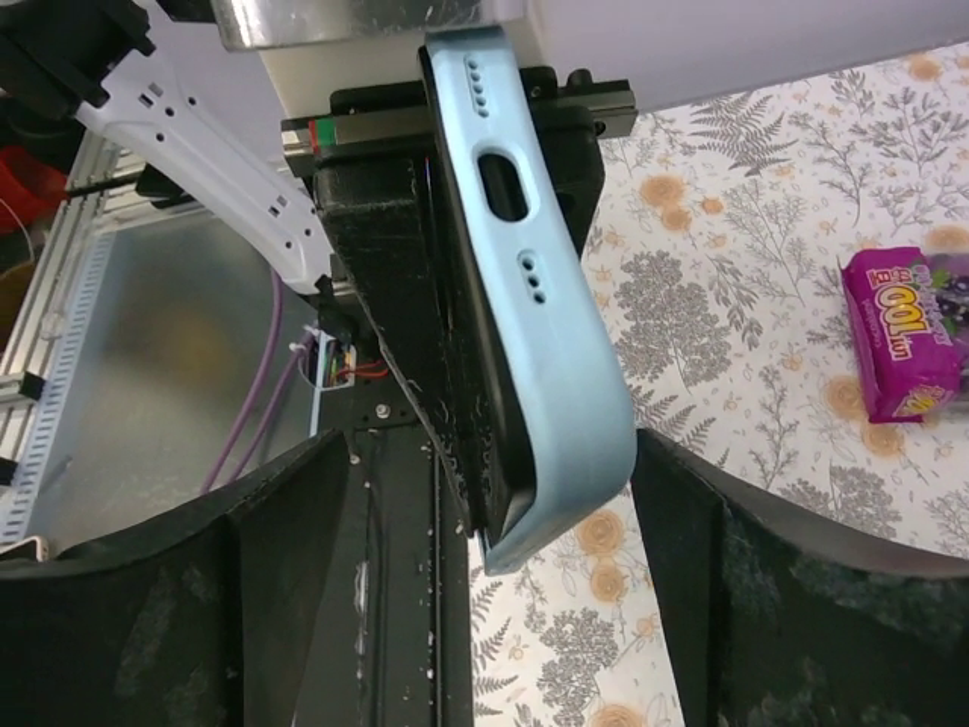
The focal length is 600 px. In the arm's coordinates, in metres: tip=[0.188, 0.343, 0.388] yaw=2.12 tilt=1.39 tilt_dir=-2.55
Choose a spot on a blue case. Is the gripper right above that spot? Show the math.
Blue case: pixel (567, 374)
Spot straight below the gripper: (592, 619)
Offset right in the picture ≈ 0.028 m, after correcting for the viewing angle (in raw pixels, the point is left of the landing spot)
Offset up in the picture ≈ -0.024 m, after correcting for the viewing angle (in raw pixels, the point is above the landing spot)
Picture right, in the arm's axes = (cos(yaw), sin(yaw)) = (cos(2.12), sin(2.12)) = (-0.522, 0.853)
Picture up, in the arm's axes = (-sin(yaw), cos(yaw)) = (-0.853, -0.522)
Move = offset right × picture right + offset up × picture up = 0.028 × (-0.522, 0.853) + (-0.024) × (-0.853, -0.522) = (0.006, 0.036) m
Goal = tip + move = (0.188, 0.343) + (0.006, 0.036) = (0.194, 0.379) m
Length of the move = √(0.006² + 0.036²) = 0.036 m
Lined up (within 0.02 m)? 0.036 ≥ 0.02, so no
